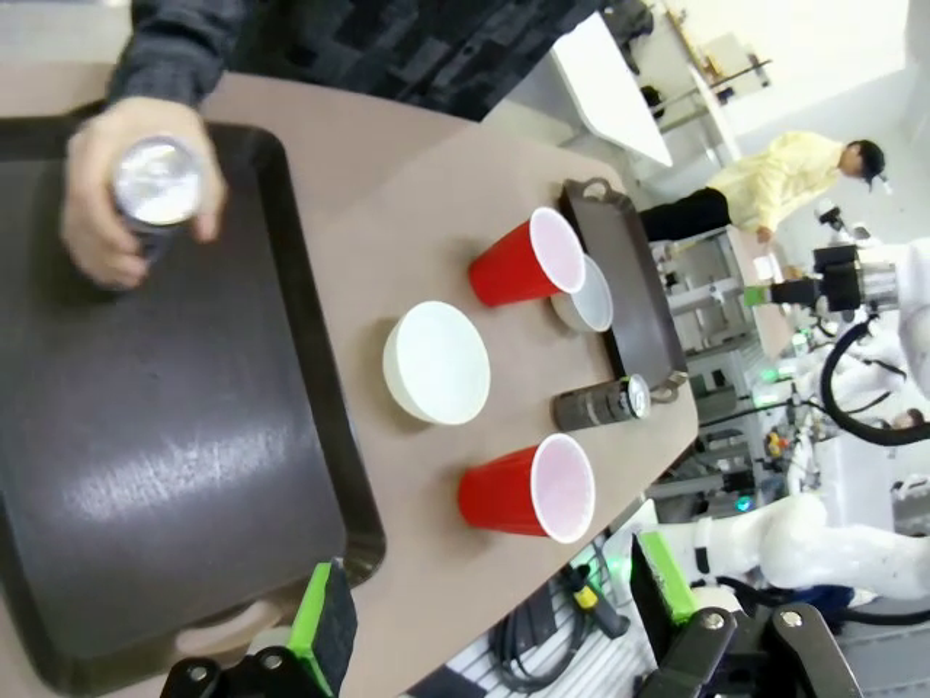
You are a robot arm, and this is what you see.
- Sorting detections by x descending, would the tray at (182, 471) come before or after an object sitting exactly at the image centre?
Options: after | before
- after
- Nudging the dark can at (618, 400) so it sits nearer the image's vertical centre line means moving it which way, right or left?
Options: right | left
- left
